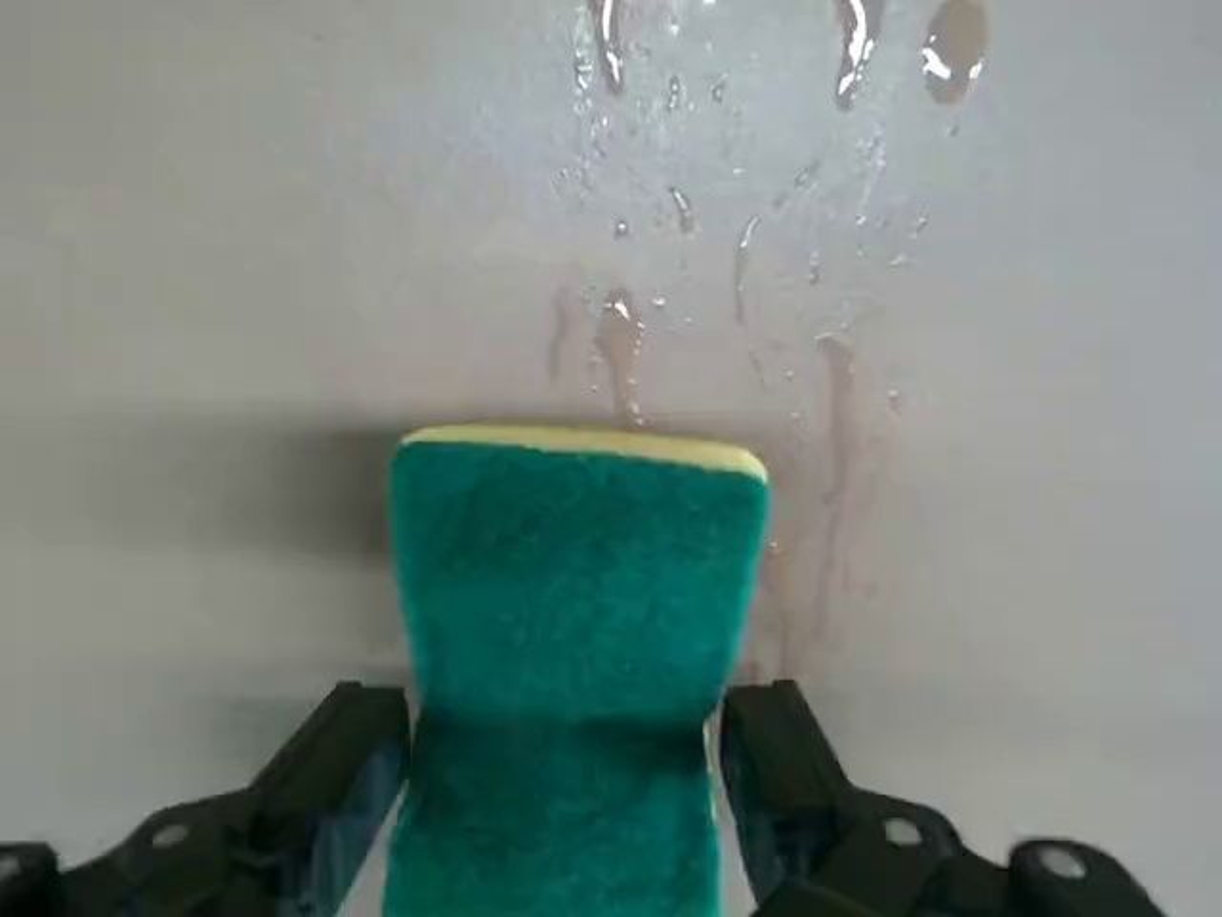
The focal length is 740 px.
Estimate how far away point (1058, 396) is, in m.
0.16
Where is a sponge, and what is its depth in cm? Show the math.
Pixel: (575, 564)
Endpoints: (416, 670), (725, 675)
Apparent size = √((725 − 416)² + (675 − 670)²) = 309 px
Physical size ≈ 5.9 cm
Distance from the camera = focal length × physical size ÷ apparent size = 740 × 5.9 ÷ 309 = 14.1 cm
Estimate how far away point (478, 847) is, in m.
0.14
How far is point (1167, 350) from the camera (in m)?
0.15
